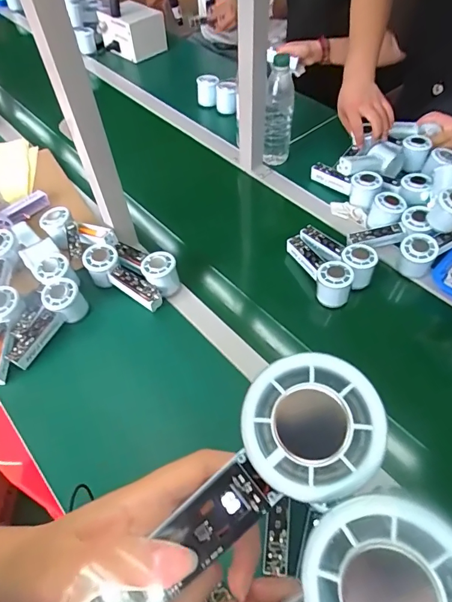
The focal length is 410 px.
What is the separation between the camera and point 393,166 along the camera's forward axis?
837 millimetres

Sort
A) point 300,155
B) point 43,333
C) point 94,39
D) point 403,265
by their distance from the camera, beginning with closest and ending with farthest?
point 43,333, point 403,265, point 300,155, point 94,39

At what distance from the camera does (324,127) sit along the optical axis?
39.66 inches

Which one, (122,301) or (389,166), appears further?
(389,166)

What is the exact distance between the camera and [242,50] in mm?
758

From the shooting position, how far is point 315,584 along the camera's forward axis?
0.143m

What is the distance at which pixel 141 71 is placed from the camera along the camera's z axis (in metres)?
1.340

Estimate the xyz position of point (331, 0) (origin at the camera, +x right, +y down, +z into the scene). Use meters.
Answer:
(0.319, -0.911, 1.229)

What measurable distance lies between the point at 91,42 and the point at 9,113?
44.5 centimetres

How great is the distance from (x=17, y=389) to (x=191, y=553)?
562mm

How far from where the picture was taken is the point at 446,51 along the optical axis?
94.2 centimetres

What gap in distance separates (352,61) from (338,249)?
1.491ft

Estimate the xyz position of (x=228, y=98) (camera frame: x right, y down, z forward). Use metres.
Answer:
(0.005, -0.515, 1.033)

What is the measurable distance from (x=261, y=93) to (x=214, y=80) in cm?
27.7

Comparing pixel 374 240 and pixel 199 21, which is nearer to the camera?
pixel 374 240

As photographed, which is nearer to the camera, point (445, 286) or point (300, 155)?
point (445, 286)

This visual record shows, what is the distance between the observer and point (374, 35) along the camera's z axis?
85.9 cm

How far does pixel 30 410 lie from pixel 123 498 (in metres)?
0.518

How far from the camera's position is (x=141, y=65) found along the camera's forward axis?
1327 millimetres

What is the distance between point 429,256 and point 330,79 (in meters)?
0.750

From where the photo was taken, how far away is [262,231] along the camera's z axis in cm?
106.1

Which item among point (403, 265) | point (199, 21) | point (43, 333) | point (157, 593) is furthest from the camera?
point (199, 21)

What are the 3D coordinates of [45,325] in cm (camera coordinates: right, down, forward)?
(-28.2, 3.9, 63.5)
